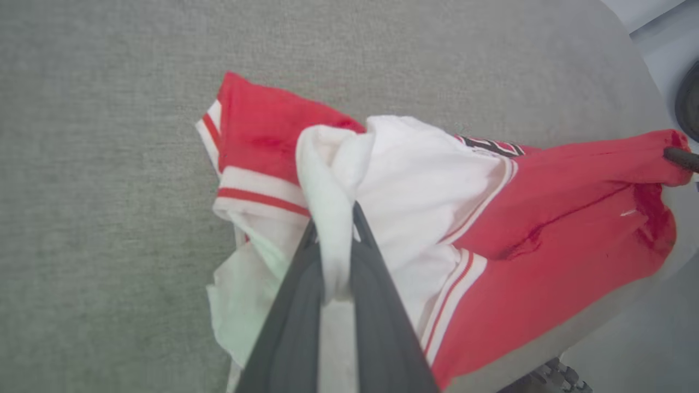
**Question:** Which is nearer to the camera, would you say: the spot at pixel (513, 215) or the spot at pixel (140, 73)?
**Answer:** the spot at pixel (140, 73)

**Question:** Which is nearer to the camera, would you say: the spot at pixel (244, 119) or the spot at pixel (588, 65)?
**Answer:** the spot at pixel (244, 119)

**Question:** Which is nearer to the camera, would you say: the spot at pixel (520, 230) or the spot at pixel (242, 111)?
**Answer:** the spot at pixel (242, 111)

